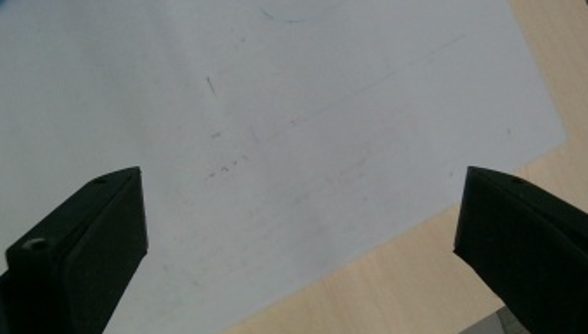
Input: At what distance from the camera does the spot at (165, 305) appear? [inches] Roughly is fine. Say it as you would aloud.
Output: twelve inches
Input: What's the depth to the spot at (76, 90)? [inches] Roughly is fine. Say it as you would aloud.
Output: eleven inches
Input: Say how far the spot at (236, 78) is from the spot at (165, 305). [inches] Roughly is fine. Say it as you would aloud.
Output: seven inches
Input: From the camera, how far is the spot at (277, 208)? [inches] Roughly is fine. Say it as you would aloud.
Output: twelve inches
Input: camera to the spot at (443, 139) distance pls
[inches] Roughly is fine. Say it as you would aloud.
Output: thirteen inches
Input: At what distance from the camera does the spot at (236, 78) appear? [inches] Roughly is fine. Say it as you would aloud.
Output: twelve inches
